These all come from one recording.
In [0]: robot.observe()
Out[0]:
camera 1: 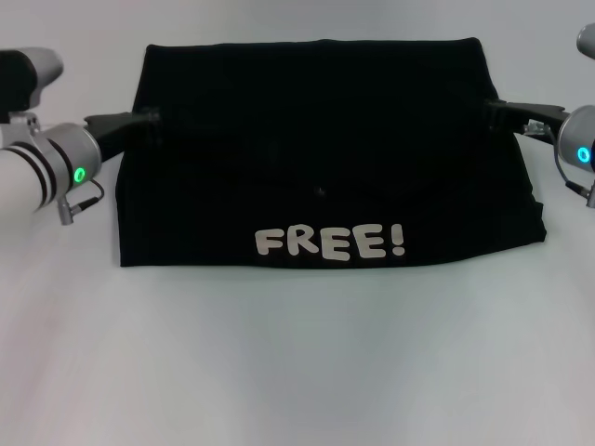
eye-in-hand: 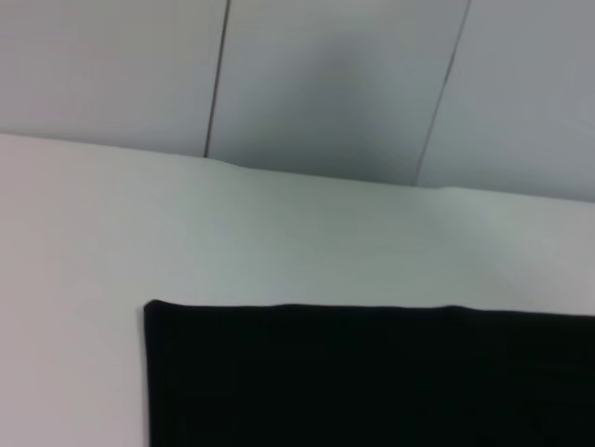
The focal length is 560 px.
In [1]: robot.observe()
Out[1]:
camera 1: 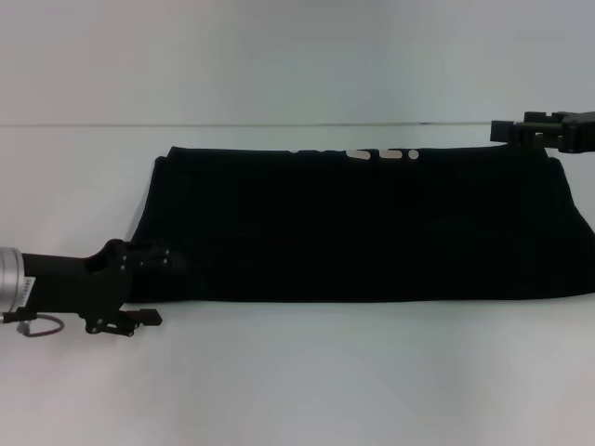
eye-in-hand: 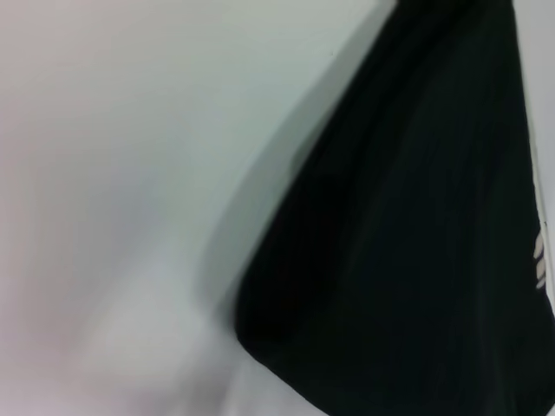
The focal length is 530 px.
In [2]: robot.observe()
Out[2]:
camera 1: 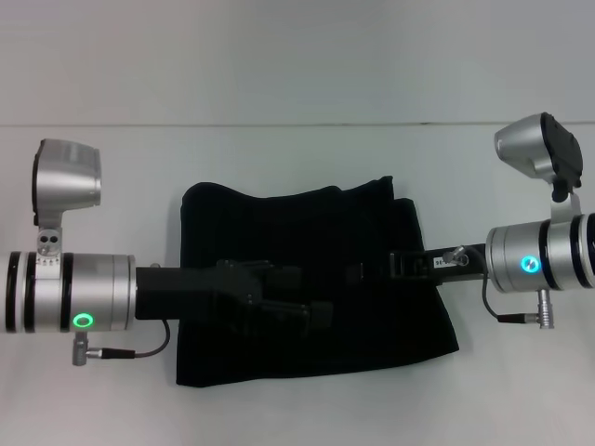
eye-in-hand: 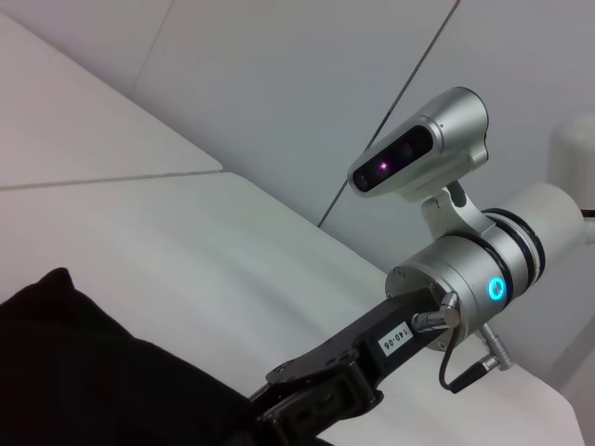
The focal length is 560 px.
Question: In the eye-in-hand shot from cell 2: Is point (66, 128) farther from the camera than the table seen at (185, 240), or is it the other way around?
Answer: point (66, 128)

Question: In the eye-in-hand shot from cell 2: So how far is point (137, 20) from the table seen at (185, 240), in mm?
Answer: About 492 mm, straight-line.

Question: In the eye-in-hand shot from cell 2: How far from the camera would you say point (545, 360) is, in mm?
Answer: Approximately 795 mm.

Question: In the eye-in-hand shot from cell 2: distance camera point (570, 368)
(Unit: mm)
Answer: That's 788 mm.

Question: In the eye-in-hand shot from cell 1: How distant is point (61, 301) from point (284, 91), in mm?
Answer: That's roughly 101 mm.

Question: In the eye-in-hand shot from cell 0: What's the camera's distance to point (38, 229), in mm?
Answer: Maybe 511 mm.

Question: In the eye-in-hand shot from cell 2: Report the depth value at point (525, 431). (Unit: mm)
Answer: Point (525, 431) sits about 587 mm away.

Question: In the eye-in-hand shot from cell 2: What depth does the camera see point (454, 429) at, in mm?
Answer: Approximately 511 mm.

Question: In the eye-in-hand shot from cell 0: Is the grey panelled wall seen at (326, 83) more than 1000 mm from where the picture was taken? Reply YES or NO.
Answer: NO

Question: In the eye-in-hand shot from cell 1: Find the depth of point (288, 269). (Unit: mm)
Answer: Around 196 mm.

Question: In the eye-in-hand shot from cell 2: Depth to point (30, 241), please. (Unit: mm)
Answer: Approximately 420 mm.

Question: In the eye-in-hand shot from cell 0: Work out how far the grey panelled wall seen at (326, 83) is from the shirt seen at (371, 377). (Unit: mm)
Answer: Roughly 526 mm.

